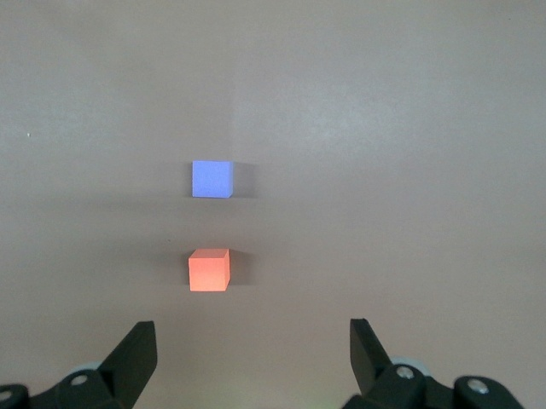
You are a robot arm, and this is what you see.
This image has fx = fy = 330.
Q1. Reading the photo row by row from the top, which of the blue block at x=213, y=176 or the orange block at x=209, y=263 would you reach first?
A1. The blue block.

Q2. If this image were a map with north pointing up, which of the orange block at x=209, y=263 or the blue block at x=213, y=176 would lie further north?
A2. The blue block.

